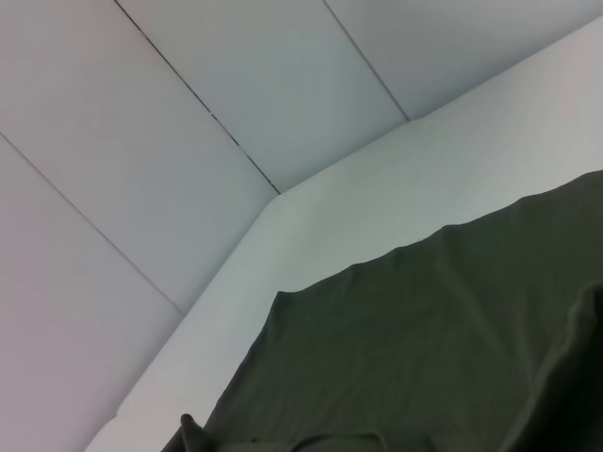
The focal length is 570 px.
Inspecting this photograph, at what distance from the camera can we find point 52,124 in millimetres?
977

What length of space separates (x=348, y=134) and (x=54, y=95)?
1.748ft

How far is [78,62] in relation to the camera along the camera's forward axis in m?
1.033

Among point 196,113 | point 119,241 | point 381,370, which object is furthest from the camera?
point 196,113

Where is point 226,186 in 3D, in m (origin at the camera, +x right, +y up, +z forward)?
(-0.171, 0.090, 1.224)

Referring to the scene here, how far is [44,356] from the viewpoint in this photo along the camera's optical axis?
87.7cm

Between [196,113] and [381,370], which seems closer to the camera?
[381,370]

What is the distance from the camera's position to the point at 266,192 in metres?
1.296

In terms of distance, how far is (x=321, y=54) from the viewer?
102.7 cm

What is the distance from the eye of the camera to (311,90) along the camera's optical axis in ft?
3.569

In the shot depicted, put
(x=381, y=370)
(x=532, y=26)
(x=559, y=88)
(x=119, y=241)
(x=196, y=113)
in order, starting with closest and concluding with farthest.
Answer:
1. (x=381, y=370)
2. (x=559, y=88)
3. (x=532, y=26)
4. (x=119, y=241)
5. (x=196, y=113)

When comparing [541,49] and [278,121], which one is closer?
[541,49]

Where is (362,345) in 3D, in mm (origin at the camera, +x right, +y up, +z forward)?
(54, -113, 552)

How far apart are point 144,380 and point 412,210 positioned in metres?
0.519

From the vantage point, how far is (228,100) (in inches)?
46.43

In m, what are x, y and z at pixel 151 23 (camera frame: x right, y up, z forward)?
(-0.302, 0.400, 1.120)

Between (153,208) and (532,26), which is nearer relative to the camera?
(532,26)

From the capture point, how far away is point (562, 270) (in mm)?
441

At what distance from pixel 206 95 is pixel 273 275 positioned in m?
0.478

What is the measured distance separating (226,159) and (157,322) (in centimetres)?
39.2

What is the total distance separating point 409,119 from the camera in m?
1.045

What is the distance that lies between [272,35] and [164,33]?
232 mm

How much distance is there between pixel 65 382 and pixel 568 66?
2.804ft
